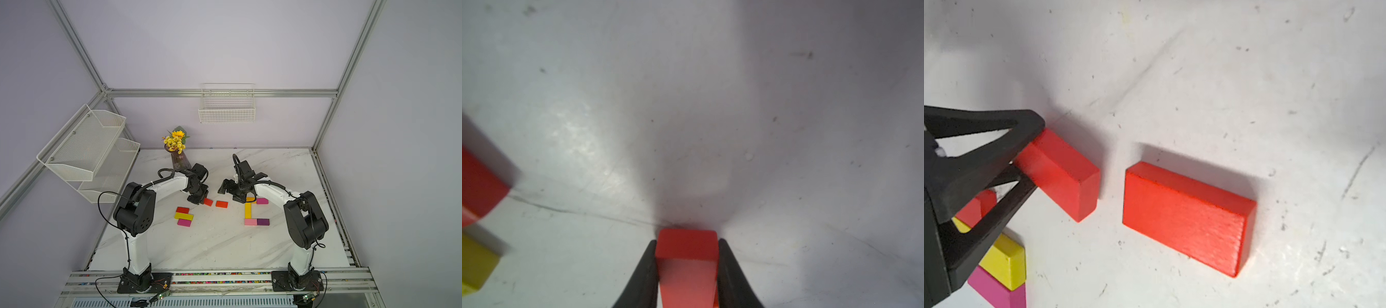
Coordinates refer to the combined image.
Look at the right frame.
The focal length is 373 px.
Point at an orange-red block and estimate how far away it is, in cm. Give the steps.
Pixel: (1186, 208)
Opposite edges: (1124, 195), (1249, 241)
Size in pixels = √((1249 − 1124)² + (241 − 195)²) = 133 px
Actual size ≈ 5.9 cm
Depth = focal length × actual size / size in pixels = 373 × 5.9 / 133 = 16.5 cm
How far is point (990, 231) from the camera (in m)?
0.194
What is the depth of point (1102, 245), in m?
0.222
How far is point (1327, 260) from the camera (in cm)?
14.3
